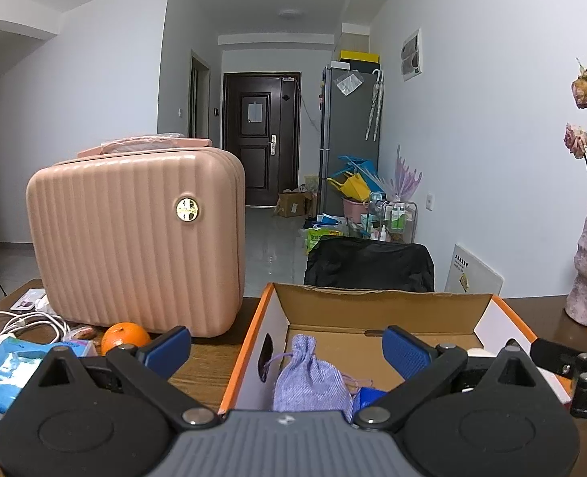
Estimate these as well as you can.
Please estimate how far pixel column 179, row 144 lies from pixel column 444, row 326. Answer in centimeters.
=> 43.8 centimeters.
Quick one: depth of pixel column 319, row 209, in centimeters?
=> 318.0 centimeters.
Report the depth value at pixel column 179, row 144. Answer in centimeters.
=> 35.5 centimeters.
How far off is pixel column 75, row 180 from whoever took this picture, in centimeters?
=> 28.0 centimeters.
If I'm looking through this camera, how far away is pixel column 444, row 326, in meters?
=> 0.380 meters.
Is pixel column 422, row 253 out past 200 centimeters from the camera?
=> No.
